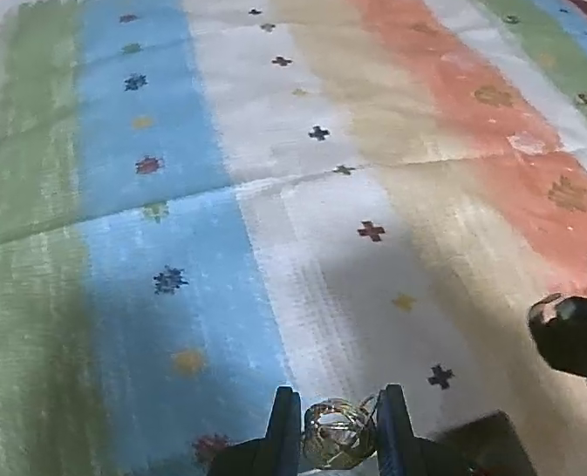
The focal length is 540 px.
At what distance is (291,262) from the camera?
0.357 meters

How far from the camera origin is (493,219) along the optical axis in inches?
15.52

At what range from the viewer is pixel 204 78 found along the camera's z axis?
0.486 metres

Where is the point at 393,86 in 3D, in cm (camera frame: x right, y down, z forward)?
(9.4, -14.6, 49.5)

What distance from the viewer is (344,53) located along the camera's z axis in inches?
20.73

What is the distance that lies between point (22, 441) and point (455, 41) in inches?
22.57

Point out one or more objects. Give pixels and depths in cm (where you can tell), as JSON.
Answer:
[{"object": "tangled gold wire ornament", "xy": [337, 438]}, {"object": "clear jewelry tray", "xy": [489, 441]}, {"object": "striped bedspread", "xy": [415, 119], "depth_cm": 46.3}]

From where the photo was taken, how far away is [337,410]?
0.382ft

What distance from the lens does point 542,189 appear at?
1.385 ft

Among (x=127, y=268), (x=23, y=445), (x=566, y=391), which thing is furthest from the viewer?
(x=127, y=268)

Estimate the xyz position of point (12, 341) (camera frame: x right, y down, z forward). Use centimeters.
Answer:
(-18.1, 6.3, 30.5)

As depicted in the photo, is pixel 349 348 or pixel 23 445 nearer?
pixel 23 445

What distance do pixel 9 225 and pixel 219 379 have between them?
0.670 feet

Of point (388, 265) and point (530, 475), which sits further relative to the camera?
point (388, 265)

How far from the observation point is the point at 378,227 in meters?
0.379

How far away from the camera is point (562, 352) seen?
0.155 metres

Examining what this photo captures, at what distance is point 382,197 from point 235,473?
12.88 inches

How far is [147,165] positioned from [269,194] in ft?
0.335
